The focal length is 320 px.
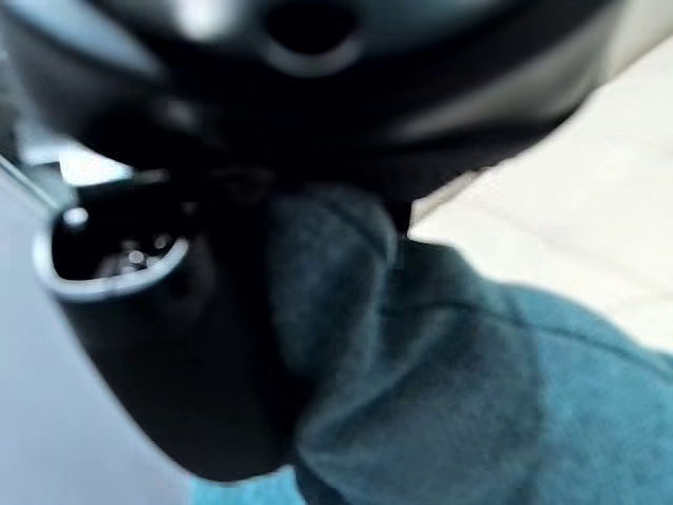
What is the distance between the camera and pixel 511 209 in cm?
53.9

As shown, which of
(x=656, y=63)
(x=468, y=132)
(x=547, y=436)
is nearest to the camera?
(x=468, y=132)

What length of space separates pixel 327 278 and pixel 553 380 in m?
0.066

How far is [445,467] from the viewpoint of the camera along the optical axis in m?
0.082

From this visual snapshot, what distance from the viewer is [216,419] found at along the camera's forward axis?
7.8 centimetres

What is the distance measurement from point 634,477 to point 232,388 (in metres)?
0.099

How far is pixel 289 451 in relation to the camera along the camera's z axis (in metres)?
0.090

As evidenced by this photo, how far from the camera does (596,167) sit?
1.560ft

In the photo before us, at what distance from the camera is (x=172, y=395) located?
71 mm

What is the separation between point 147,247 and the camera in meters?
0.064

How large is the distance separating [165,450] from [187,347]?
0.127ft

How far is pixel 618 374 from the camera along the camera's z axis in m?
0.082

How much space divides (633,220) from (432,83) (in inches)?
18.91

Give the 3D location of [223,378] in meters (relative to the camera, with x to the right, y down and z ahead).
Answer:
(-0.026, 0.026, 0.073)

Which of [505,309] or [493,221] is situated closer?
[505,309]

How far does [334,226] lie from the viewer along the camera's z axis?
6.7cm

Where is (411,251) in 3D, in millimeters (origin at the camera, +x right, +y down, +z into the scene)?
(19, -3, 79)

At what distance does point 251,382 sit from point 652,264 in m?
0.444

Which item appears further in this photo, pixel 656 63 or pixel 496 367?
pixel 656 63

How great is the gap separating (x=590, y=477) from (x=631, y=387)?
0.081ft

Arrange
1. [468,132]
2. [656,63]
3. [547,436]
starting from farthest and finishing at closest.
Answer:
[656,63]
[547,436]
[468,132]

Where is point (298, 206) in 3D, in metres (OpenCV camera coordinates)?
(-0.008, -0.012, 0.066)

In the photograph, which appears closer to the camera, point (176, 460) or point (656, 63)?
point (176, 460)
